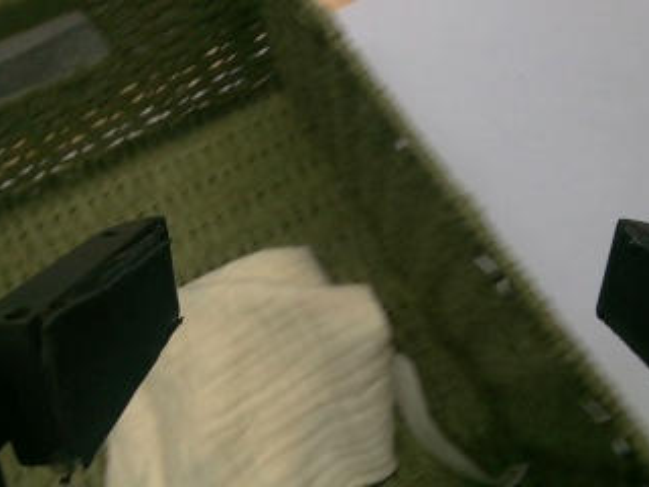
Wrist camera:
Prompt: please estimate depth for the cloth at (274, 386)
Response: It's 211 millimetres away.

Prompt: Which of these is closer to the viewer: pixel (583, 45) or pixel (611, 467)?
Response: Pixel (611, 467) sits closer.

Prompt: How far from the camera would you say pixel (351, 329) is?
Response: About 215 millimetres.

